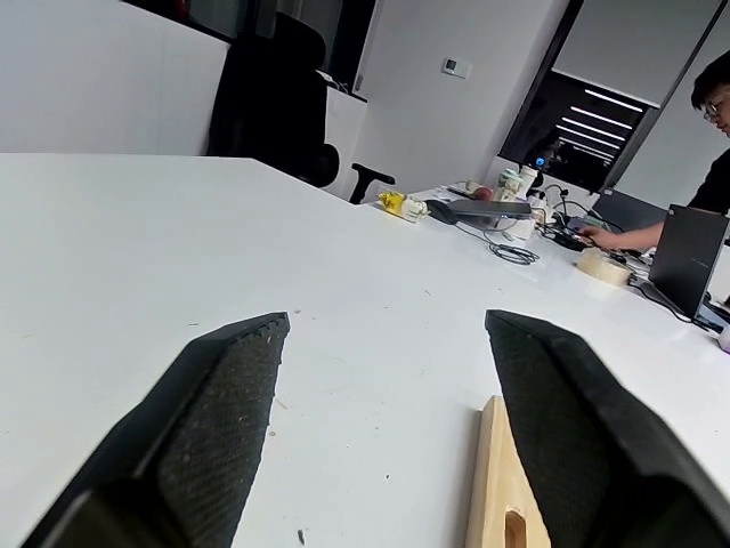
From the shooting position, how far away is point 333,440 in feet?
0.627

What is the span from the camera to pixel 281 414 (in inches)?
7.64

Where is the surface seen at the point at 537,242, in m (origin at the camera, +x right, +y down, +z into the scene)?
(0.464, -0.158, 1.006)

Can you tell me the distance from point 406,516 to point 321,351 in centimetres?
12.2

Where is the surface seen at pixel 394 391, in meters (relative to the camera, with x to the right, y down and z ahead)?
(0.012, 0.066, 0.244)

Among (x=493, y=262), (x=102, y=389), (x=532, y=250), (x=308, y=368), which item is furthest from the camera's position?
(x=532, y=250)

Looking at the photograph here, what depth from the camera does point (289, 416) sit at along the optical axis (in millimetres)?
195

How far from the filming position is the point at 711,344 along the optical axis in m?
0.673

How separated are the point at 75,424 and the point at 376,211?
59.5 cm

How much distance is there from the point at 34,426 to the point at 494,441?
22.7cm

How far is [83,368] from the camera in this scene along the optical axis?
0.581 ft

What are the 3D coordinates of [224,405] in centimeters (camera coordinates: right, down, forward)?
(-2.9, 2.0, 6.5)

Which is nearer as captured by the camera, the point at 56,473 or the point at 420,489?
the point at 56,473

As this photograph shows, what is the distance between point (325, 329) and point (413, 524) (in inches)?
6.01

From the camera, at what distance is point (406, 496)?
176 mm

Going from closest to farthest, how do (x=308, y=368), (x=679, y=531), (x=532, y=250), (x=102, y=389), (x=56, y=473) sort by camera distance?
(x=679, y=531), (x=56, y=473), (x=102, y=389), (x=308, y=368), (x=532, y=250)

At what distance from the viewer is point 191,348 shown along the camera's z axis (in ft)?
0.228

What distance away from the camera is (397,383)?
25.3cm

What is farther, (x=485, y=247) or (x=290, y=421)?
(x=485, y=247)

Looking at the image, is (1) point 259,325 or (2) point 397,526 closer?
(1) point 259,325

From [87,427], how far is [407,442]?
0.159m

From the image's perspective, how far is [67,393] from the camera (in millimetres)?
163
